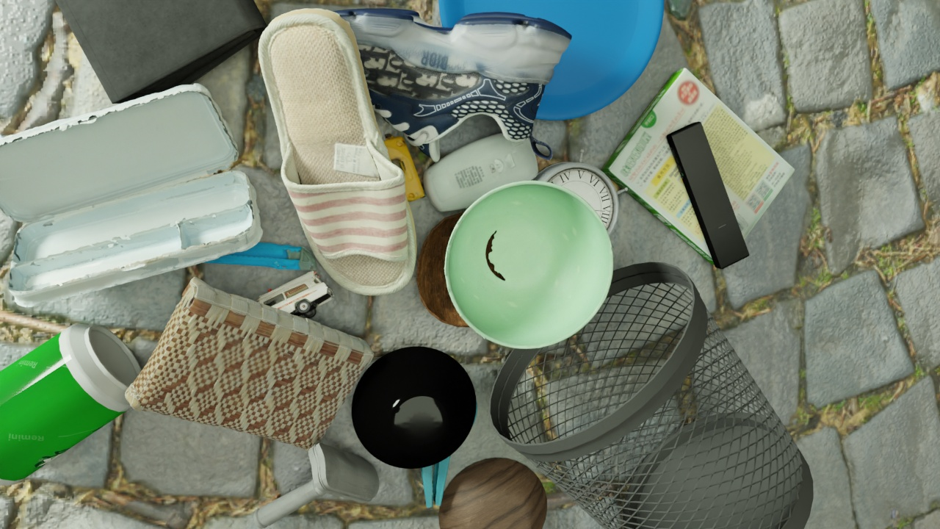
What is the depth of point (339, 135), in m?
0.553
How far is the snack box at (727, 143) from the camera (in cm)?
70.5
